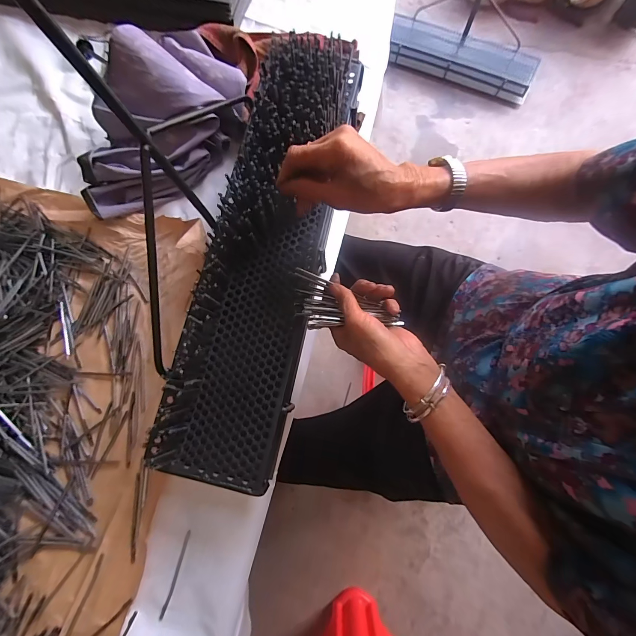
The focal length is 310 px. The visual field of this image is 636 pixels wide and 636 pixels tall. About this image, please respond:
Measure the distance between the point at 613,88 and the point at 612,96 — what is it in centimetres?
3.1

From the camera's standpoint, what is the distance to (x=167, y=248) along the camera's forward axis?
18.62 inches

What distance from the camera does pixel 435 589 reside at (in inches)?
33.75

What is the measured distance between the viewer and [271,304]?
0.387 m

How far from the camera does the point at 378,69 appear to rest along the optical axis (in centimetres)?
73.9

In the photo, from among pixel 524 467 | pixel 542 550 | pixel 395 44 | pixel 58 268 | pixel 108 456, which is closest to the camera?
pixel 542 550

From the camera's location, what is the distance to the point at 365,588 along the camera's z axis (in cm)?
88.4

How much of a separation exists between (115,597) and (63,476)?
6.73 inches

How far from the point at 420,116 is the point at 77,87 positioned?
1.119 meters

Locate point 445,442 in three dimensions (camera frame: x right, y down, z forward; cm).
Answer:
(12.5, 12.2, 30.0)

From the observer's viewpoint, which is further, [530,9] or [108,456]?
[530,9]

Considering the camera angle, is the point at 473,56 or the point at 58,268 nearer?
the point at 58,268

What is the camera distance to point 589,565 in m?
0.232

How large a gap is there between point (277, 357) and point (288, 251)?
13.9 centimetres

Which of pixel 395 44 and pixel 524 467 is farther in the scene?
pixel 395 44

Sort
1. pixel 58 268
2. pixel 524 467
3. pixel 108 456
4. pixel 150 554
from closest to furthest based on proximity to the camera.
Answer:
pixel 524 467 < pixel 150 554 < pixel 108 456 < pixel 58 268

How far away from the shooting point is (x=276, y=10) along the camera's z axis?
608 mm

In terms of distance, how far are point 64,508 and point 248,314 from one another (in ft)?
1.233

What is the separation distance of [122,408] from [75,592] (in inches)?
8.92

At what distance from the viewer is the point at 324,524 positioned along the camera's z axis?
945 mm

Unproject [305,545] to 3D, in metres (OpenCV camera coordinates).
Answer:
(-0.037, 0.692, 0.927)

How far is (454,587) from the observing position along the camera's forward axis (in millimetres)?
859

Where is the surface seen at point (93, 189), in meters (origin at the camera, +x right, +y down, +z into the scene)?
(-0.350, -0.200, 0.475)
